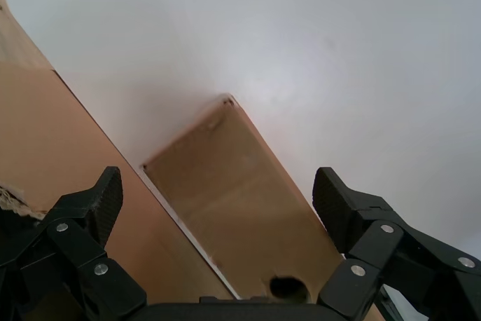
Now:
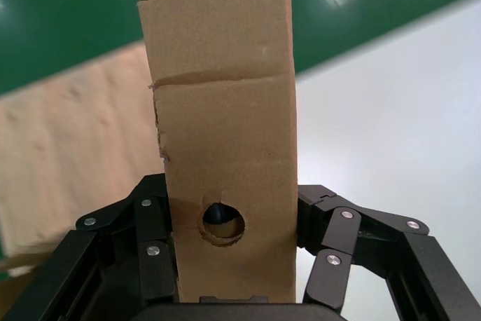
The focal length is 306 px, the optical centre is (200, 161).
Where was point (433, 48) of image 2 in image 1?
out of view
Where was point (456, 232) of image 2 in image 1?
[478, 23]
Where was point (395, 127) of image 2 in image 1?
out of view
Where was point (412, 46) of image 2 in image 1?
out of view
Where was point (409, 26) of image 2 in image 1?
out of view
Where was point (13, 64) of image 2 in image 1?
out of view
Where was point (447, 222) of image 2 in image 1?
[463, 10]
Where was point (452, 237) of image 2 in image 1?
[470, 34]
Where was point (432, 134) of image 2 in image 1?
out of view
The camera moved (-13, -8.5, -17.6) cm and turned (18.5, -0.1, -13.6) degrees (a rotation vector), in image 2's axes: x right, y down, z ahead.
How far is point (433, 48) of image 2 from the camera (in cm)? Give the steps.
Same point in image 1: out of view, so can't triangulate
Estimated depth ≈ 50.8 cm
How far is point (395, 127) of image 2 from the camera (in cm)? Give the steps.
Same point in image 1: out of view, so can't triangulate
Estimated depth ≈ 50.9 cm
